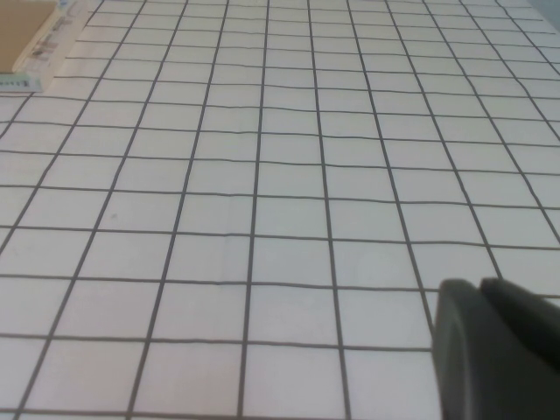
Q: The surface at (102, 346) is how far from the camera?
A: 26.0 cm.
Q: which is deeper the surface at (64, 38) or the surface at (22, 155)
A: The surface at (64, 38).
Q: Between the surface at (393, 187) and the surface at (64, 38), how far is it?
A: 34.5 cm.
Q: Distance of the surface at (393, 187) from the lens?
A: 36.9 cm.
